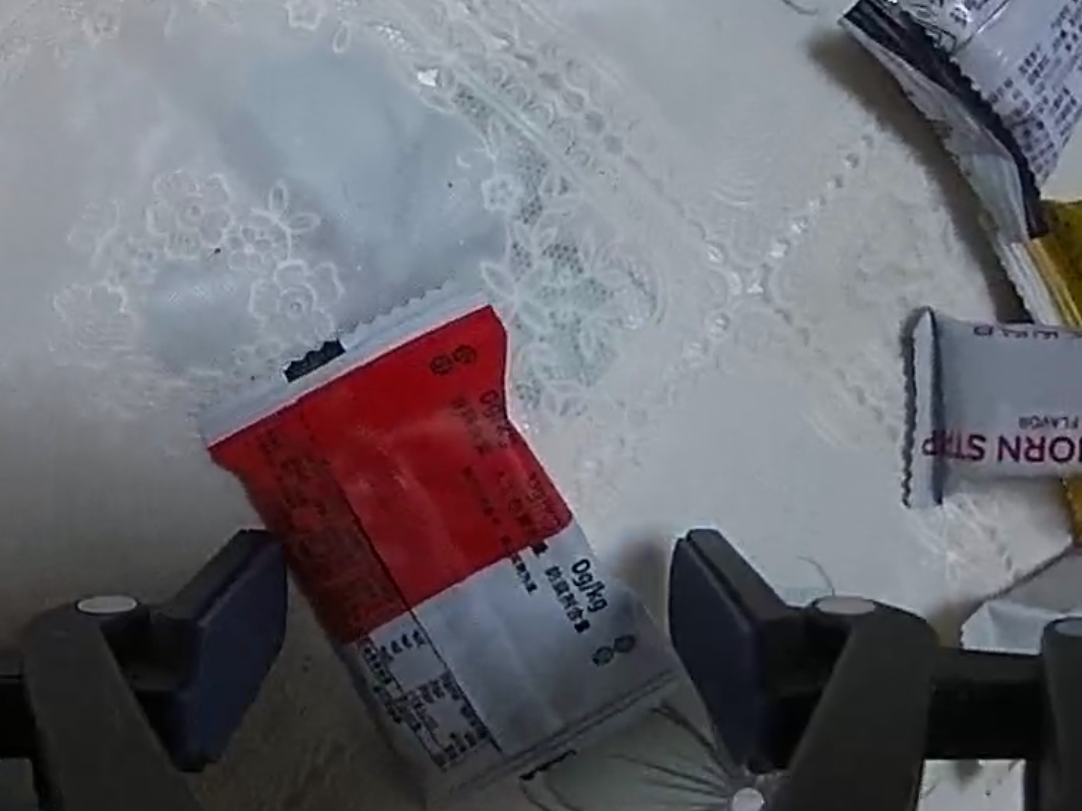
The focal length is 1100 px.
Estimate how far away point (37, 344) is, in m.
0.160
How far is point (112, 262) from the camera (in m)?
0.163
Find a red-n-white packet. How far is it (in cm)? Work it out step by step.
Position in the image: (430, 534)
Opposite edges: (338, 357), (559, 755)
Size in pixels = √((559 - 338)² + (755 - 357)²) = 455 px
Actual size ≈ 6.9 cm
Distance = focal length · actual size / size in pixels = 1100 · 6.9 / 455 = 16.7 cm
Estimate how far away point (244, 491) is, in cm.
16.5
